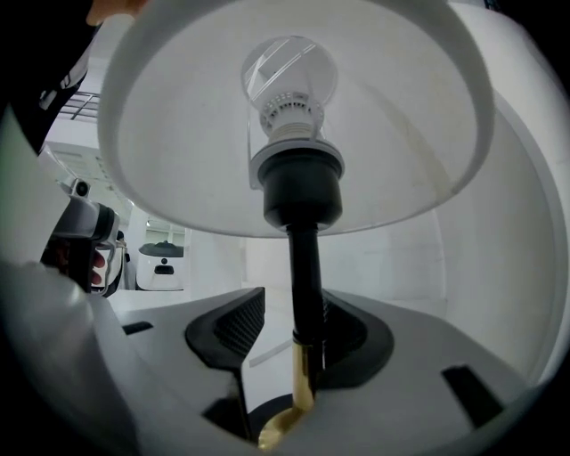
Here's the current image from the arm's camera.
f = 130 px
Estimate the camera's range to the spot at column 243, row 247.
Options: 1.23 m | 0.31 m | 0.62 m
0.62 m
I'd like to know which is nearer the camera: the spot at column 207, row 248 or the spot at column 375, row 273.
Options: the spot at column 207, row 248 | the spot at column 375, row 273
the spot at column 375, row 273
what depth is the spot at column 353, row 274 at
Options: 0.43 m | 0.29 m
0.29 m
For this image, determine the depth of the spot at column 291, row 162.
Options: 0.05 m | 0.09 m
0.09 m
Which one is more distant from the lens: the spot at column 289, row 158 or the spot at column 276, row 338?
Options: the spot at column 276, row 338 | the spot at column 289, row 158
the spot at column 276, row 338
How far off is the spot at column 353, row 274 from the spot at column 375, row 273?
Options: 0.05 m | 0.10 m
0.05 m
